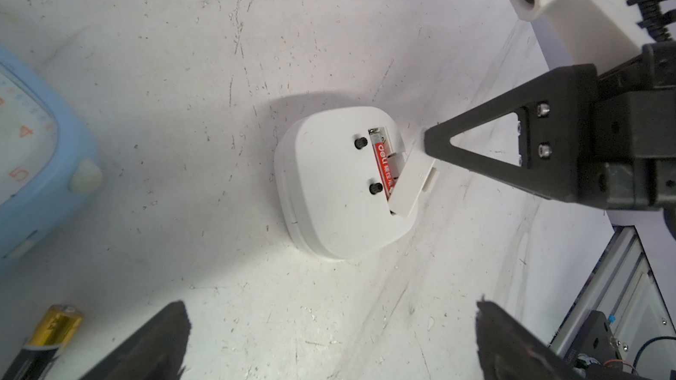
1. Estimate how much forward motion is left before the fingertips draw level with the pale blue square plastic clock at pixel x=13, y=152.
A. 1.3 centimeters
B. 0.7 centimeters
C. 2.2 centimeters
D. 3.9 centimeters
D. 3.9 centimeters
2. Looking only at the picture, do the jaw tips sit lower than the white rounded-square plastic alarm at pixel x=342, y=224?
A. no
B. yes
B. yes
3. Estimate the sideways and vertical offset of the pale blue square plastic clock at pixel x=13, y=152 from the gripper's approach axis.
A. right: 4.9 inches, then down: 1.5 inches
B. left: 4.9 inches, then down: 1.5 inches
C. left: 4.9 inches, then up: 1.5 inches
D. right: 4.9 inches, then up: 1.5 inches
C. left: 4.9 inches, then up: 1.5 inches
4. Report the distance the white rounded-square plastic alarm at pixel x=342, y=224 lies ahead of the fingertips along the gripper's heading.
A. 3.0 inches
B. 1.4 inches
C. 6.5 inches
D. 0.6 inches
A. 3.0 inches
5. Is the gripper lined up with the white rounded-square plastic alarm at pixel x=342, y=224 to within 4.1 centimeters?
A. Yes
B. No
A. Yes
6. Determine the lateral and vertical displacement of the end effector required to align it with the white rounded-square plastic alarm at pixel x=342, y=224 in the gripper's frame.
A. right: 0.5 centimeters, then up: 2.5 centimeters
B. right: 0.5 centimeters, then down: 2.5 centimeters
B. right: 0.5 centimeters, then down: 2.5 centimeters
